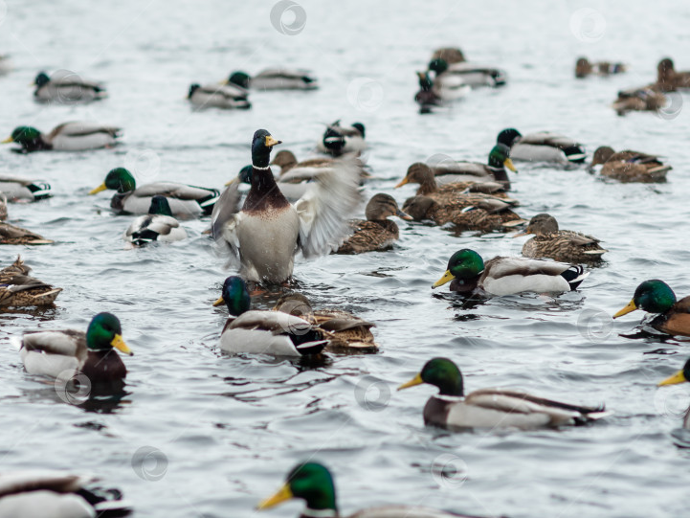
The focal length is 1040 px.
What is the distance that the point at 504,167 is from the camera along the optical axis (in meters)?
16.5

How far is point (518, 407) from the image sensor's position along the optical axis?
7.46 metres

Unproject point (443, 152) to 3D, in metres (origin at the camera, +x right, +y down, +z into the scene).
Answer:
(1.81, -1.95, 19.04)

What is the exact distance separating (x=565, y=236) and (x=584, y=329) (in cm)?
240

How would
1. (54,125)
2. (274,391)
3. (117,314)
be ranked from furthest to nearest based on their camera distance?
(54,125) > (117,314) > (274,391)

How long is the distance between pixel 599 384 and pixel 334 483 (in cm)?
303

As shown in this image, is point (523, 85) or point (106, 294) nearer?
point (106, 294)

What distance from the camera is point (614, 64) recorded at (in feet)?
87.4

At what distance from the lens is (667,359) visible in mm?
8986

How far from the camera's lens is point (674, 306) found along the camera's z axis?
9766mm

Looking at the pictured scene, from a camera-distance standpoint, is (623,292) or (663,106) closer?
(623,292)

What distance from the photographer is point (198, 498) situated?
6712 mm

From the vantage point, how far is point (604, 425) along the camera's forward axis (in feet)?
24.9

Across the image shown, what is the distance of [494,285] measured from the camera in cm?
1109

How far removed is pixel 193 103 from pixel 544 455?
18.1 m

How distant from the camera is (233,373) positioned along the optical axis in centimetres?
887

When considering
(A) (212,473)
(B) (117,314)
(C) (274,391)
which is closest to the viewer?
(A) (212,473)

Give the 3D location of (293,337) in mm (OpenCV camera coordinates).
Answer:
(-445, 675, 8948)

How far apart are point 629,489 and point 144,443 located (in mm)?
3393

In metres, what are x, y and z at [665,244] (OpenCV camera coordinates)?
(4.03, -0.18, 13.03)

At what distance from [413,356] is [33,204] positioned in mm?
8716

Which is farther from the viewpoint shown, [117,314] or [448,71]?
[448,71]

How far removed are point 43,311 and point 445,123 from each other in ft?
42.7
